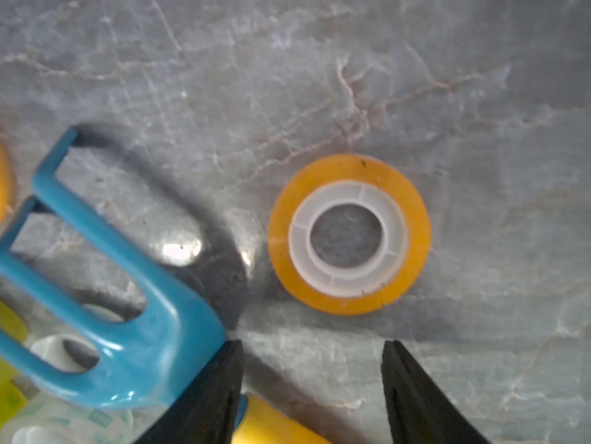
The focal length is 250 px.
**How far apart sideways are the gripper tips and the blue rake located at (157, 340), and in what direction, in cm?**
5.0 left

